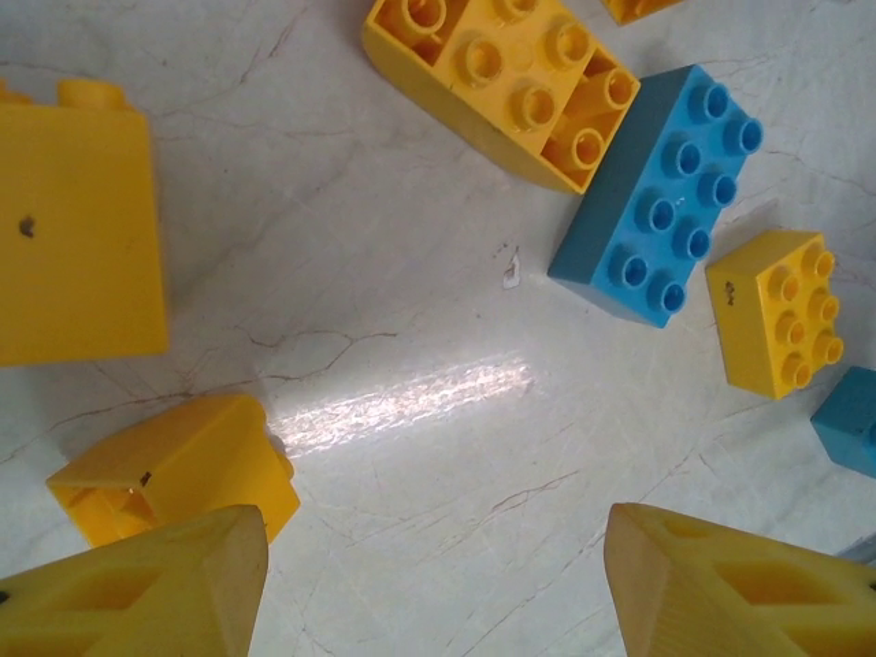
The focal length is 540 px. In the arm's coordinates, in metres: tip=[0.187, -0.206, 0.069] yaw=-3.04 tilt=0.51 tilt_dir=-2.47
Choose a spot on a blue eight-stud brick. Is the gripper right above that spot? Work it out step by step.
Blue eight-stud brick: at (656, 197)
Spot straight below the gripper: (346, 431)
Gap right in the image ≈ 0.074 m
Gap up in the image ≈ 0.060 m
Image right, in the arm's axes = (cos(yaw), sin(yaw)) = (cos(-3.04), sin(-3.04)) = (-0.995, -0.101)
Image up, in the arm's axes = (-sin(yaw), cos(yaw)) = (0.101, -0.995)
Move = gap right * image right + gap up * image up = 0.074 * (-0.995, -0.101) + 0.060 * (0.101, -0.995) = (-0.068, -0.067) m
Target = tip + move = (0.187, -0.206) + (-0.068, -0.067) = (0.119, -0.273) m
Distance to move = sqrt((-0.068)^2 + (-0.067)^2) = 0.095 m
Lined up (within 0.02 m)? 0.095 >= 0.02, so no
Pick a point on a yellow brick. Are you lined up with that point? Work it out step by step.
Yellow brick: at (177, 472)
Spot straight below the gripper: (346, 431)
Gap right in the image ≈ -0.039 m
Gap up in the image ≈ 0.008 m (as if seen from straight overhead; perspective puts the point's pixel below the landing spot)
Image right, in the arm's axes = (cos(yaw), sin(yaw)) = (cos(-3.04), sin(-3.04)) = (-0.995, -0.101)
Image up, in the arm's axes = (-sin(yaw), cos(yaw)) = (0.101, -0.995)
Move = gap right * image right + gap up * image up = -0.039 * (-0.995, -0.101) + 0.008 * (0.101, -0.995) = (0.040, -0.004) m
Target = tip + move = (0.187, -0.206) + (0.040, -0.004) = (0.227, -0.210) m
Distance to move = sqrt(0.040^2 + (-0.004)^2) = 0.040 m
Lined up (within 0.02 m)? 0.040 >= 0.02, so no
